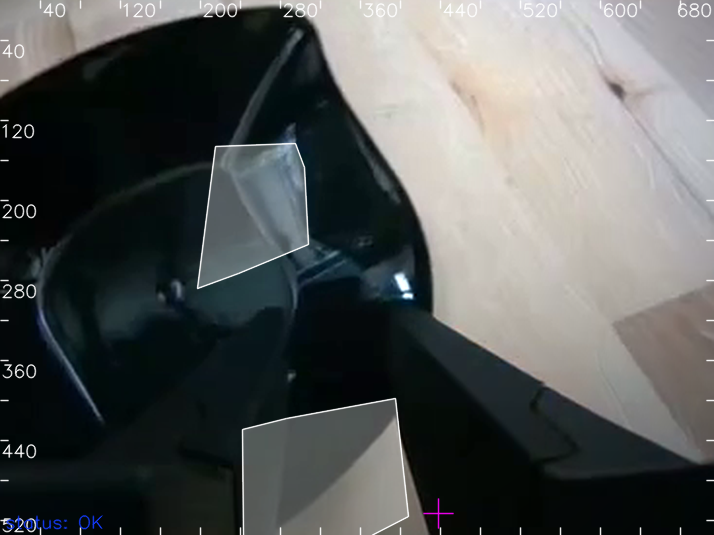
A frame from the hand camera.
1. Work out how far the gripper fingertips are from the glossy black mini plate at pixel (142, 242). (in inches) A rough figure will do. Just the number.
2
